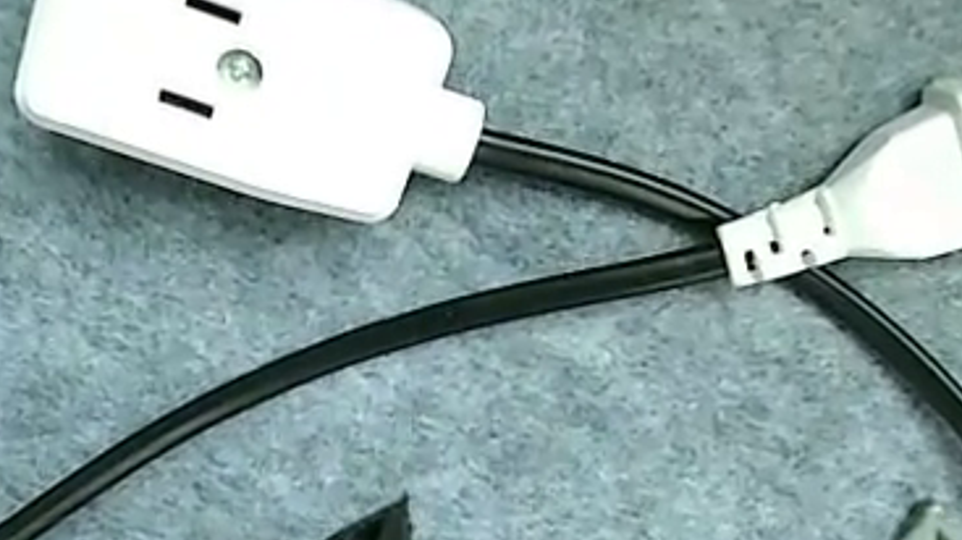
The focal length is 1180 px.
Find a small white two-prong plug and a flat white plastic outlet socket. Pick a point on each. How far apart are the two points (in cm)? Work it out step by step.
Small white two-prong plug: pixel (916, 190), depth ~ 15.9 cm
Flat white plastic outlet socket: pixel (234, 56), depth ~ 14.2 cm
Difference in the image plane ~ 8.9 cm
Depth difference = 15.9 - 14.2 = 1.7 cm
Total distance = sqrt(difference in the image plane**2 + depth difference**2) = sqrt(8.9**2 + 1.7**2) = 9.1 cm
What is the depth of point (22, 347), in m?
0.178
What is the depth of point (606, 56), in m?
0.163
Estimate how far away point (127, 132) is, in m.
0.142
